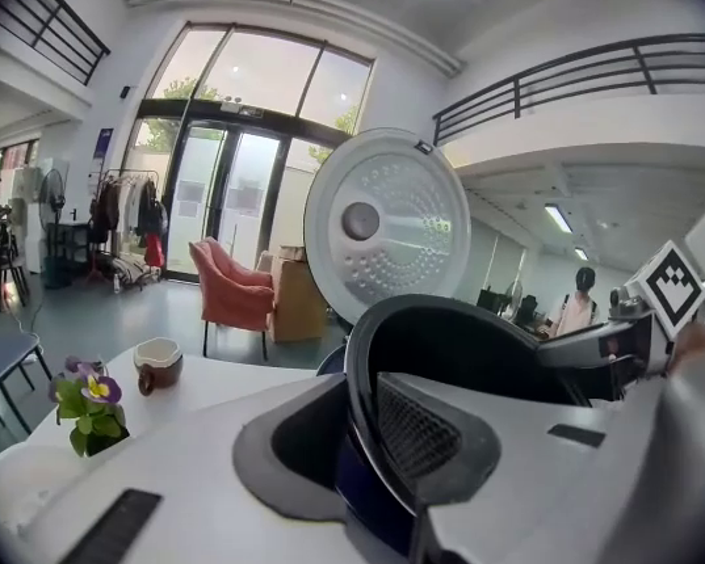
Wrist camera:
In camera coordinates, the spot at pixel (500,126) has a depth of 59.3 in.
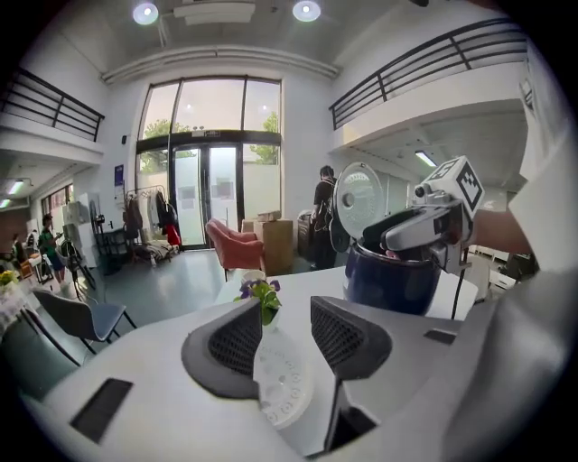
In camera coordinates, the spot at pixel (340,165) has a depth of 127.8 in.
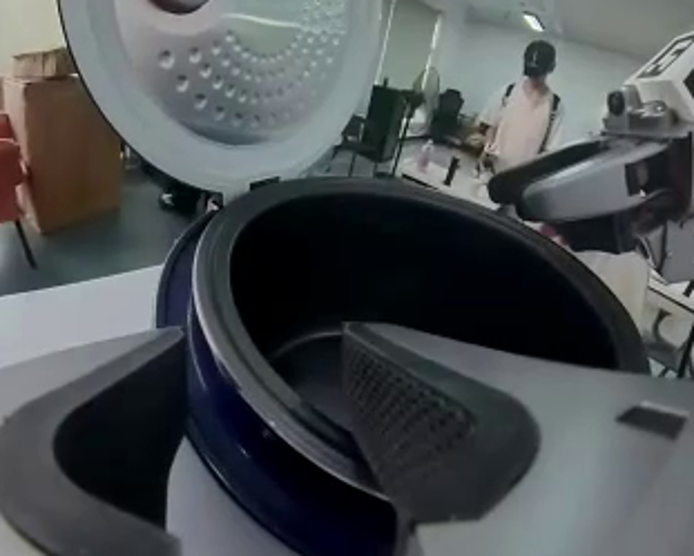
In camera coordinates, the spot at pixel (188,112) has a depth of 6.3 in.
